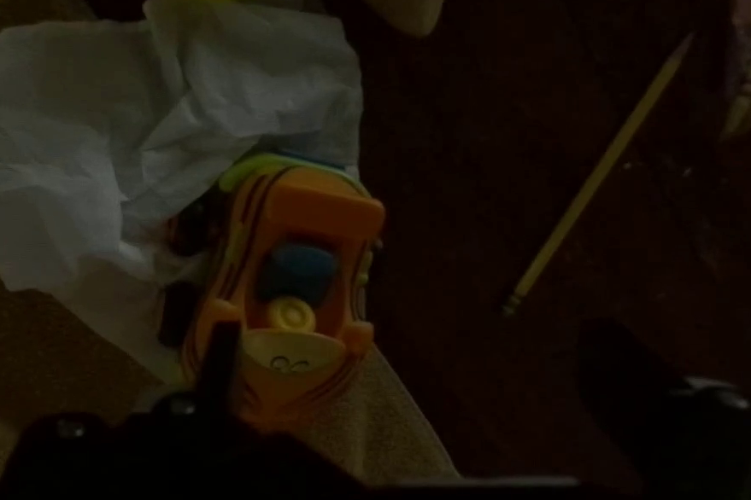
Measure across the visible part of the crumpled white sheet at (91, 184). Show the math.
Real size ~ 14.7 cm
Edge pixels: (7, 287), (243, 2)
Size in pixels = sqrt((243 - 7)**2 + (287 - 2)**2) = 370 px
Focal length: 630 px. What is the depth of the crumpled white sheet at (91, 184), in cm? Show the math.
Distance = focal length * real size / size in pixels = 630 * 14.7 / 370 = 25.0 cm
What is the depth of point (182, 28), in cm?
25.1
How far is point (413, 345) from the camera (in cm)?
33.8
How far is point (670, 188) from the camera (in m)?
0.34
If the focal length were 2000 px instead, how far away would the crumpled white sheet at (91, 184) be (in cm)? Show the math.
Distance = focal length * real size / size in pixels = 2000 * 14.7 / 370 = 79.5 cm
